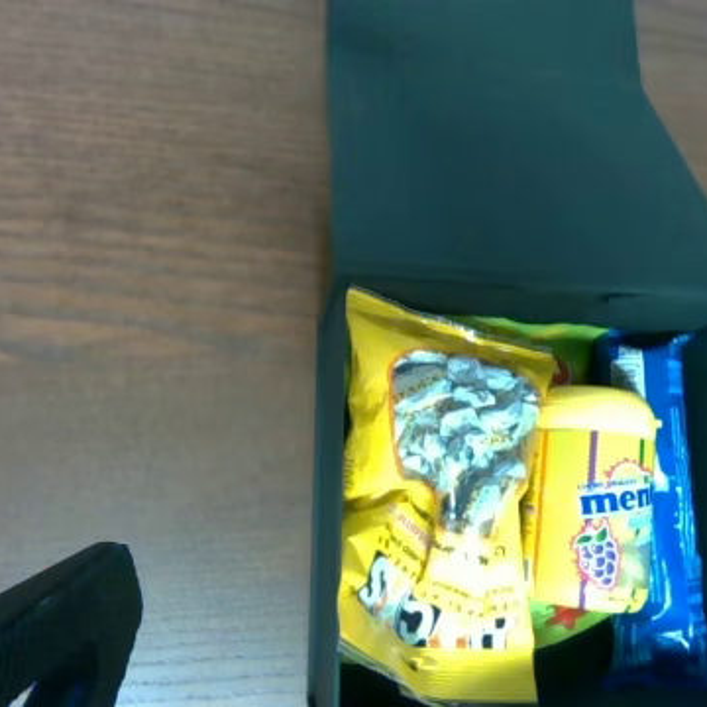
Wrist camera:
> After mirroring the image left-to-right, on which side of the gripper, right or left, would the lid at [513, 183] sit?
Left.
> When the lid is dragged toward the photo's centre, which side of it leads, right or left?
Left.
